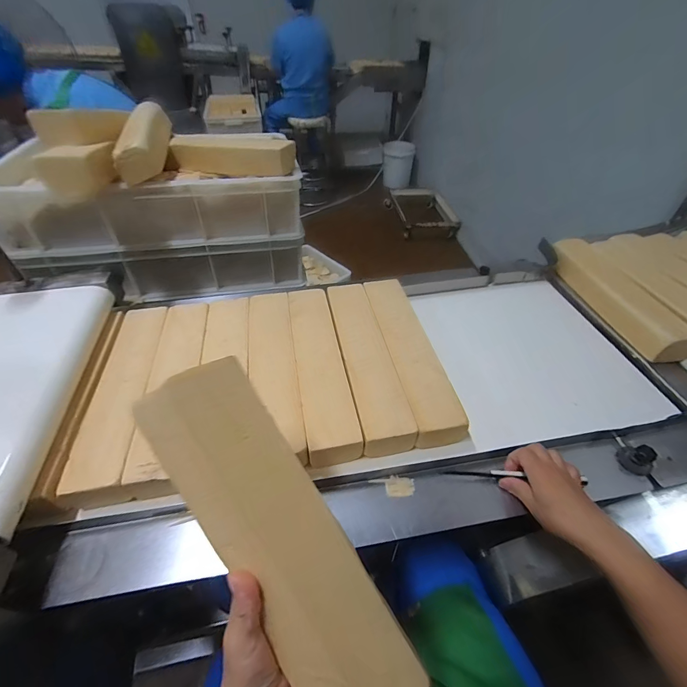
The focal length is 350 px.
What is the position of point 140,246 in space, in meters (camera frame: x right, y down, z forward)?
(-0.455, -0.217, 0.787)

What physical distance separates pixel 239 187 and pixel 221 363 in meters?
0.592

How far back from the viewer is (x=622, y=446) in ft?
1.729

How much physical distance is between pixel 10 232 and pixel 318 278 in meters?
1.261

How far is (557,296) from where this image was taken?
80.3 cm

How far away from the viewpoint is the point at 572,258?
2.616ft

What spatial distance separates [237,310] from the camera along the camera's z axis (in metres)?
0.674

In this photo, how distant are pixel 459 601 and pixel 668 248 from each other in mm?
909

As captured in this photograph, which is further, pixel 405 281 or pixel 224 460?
pixel 405 281

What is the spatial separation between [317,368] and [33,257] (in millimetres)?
679

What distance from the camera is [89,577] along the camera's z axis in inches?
15.98

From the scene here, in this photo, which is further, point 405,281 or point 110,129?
point 405,281

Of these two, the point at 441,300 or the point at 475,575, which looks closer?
the point at 475,575

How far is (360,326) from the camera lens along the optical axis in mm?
642

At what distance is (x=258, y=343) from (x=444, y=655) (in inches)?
21.00

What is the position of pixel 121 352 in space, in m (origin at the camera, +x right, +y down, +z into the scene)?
(-0.382, 0.015, 0.604)

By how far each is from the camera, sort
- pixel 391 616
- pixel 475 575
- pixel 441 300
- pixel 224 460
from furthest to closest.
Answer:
pixel 441 300 → pixel 475 575 → pixel 391 616 → pixel 224 460

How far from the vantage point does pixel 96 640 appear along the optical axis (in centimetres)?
51.9

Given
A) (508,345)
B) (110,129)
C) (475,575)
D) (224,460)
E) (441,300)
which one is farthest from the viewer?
(441,300)

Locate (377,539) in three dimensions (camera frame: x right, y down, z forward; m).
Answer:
(0.042, 0.242, 0.434)

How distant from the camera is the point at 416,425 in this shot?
1.612 ft

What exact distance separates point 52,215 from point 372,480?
0.821m

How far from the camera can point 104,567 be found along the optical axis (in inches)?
16.41
